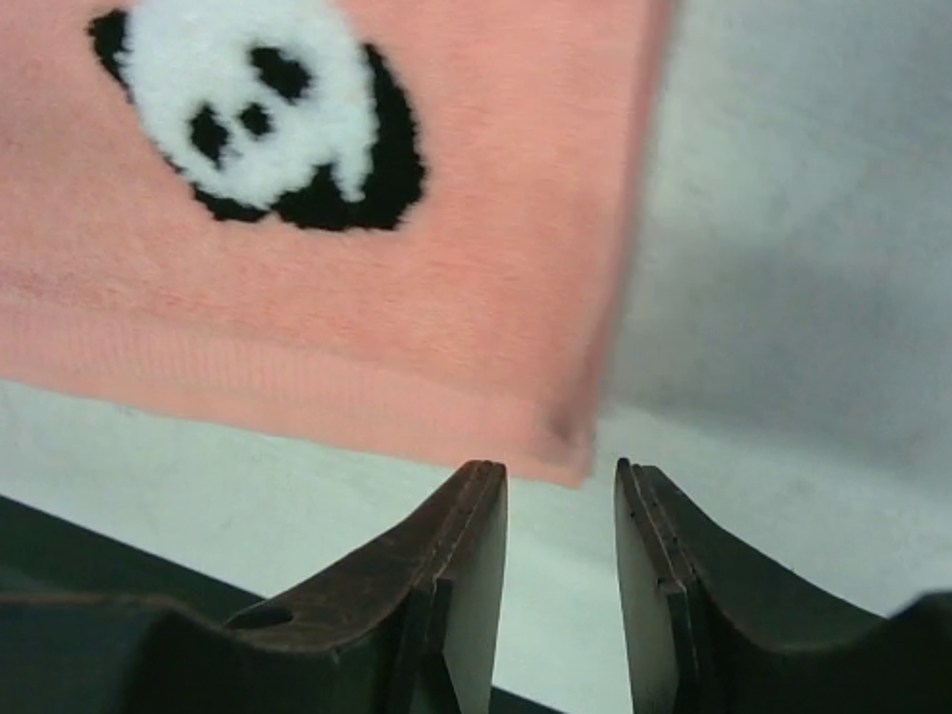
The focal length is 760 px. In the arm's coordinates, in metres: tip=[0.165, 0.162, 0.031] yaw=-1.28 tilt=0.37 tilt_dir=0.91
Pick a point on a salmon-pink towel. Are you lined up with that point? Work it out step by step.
Salmon-pink towel: at (293, 172)
Going straight down, the gripper lands at: (580, 377)
Error right in the image ≈ -0.065 m
Error up in the image ≈ 0.044 m
Image right, in the arm's axes = (cos(yaw), sin(yaw)) = (cos(-1.28), sin(-1.28)) = (0.287, -0.958)
Image up, in the arm's axes = (-sin(yaw), cos(yaw)) = (0.958, 0.287)
Move = error right × image right + error up × image up = -0.065 × (0.287, -0.958) + 0.044 × (0.958, 0.287) = (0.023, 0.075) m
Target = tip + move = (0.165, 0.162) + (0.023, 0.075) = (0.188, 0.237) m
Length of the move = √(0.023² + 0.075²) = 0.078 m
Lined up (within 0.02 m)? 0.078 ≥ 0.02, so no
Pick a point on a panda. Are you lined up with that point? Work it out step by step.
Panda: at (281, 116)
Going straight down, the gripper lands at: (580, 377)
Error right in the image ≈ -0.065 m
Error up in the image ≈ 0.056 m
Image right, in the arm's axes = (cos(yaw), sin(yaw)) = (cos(-1.28), sin(-1.28)) = (0.287, -0.958)
Image up, in the arm's axes = (-sin(yaw), cos(yaw)) = (0.958, 0.287)
Move = error right × image right + error up × image up = -0.065 × (0.287, -0.958) + 0.056 × (0.958, 0.287) = (0.035, 0.078) m
Target = tip + move = (0.165, 0.162) + (0.035, 0.078) = (0.200, 0.240) m
Length of the move = √(0.035² + 0.078²) = 0.085 m
Lined up (within 0.02 m)? 0.085 ≥ 0.02, so no
